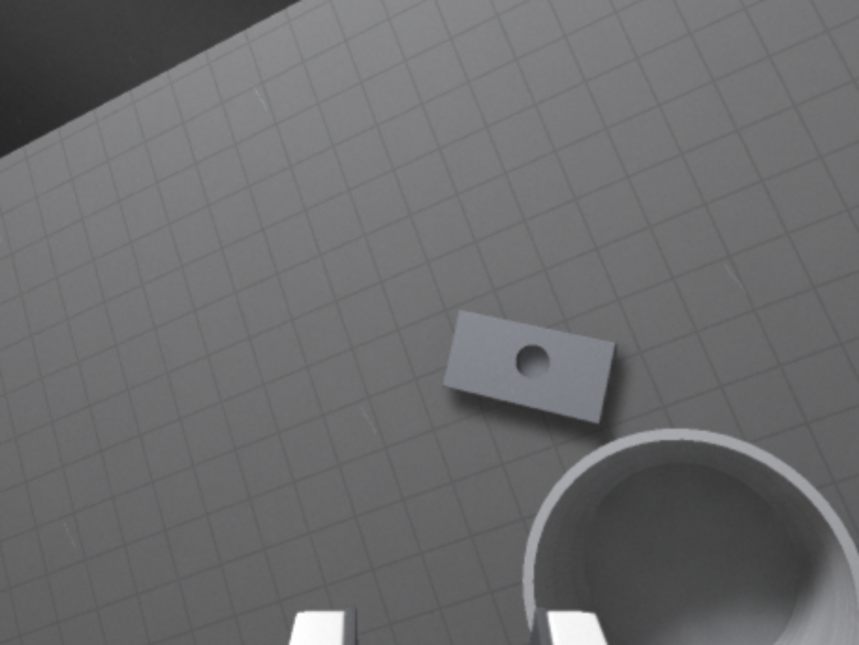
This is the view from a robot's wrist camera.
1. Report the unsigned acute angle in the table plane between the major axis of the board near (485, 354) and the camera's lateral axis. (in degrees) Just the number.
13
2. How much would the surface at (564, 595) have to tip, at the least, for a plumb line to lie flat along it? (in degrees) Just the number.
12
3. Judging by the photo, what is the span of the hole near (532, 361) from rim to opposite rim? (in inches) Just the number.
0.7
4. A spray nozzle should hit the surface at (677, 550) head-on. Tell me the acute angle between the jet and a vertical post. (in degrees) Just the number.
0
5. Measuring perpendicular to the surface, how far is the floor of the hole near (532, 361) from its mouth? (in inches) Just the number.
0.3
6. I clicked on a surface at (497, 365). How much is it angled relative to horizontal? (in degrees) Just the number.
0
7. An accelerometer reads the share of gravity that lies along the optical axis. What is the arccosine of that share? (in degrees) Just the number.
16
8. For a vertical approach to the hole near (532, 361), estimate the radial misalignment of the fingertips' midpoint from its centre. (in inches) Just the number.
2.8
